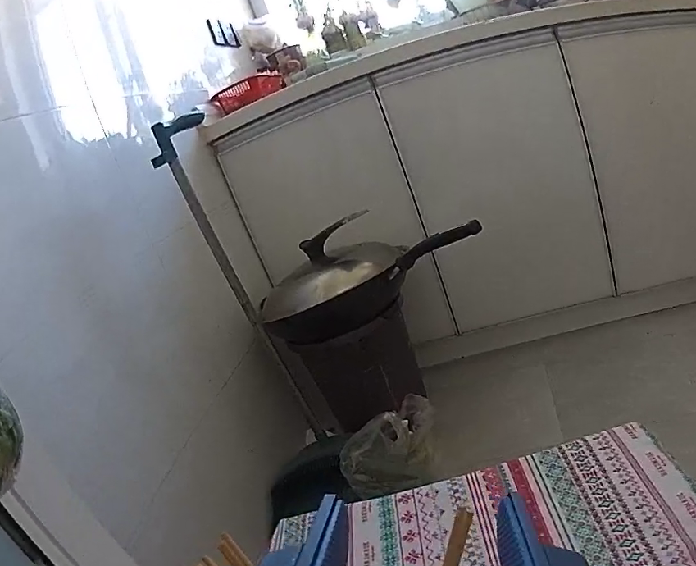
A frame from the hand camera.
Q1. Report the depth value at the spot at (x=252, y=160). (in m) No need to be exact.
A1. about 1.14 meters

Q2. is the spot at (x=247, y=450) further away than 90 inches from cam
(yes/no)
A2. no

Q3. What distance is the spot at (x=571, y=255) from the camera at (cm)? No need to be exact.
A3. about 109 centimeters

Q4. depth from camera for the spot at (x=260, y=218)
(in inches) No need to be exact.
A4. about 47 inches

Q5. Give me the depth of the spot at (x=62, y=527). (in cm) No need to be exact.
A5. about 39 centimeters

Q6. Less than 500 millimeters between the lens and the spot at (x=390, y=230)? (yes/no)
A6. no

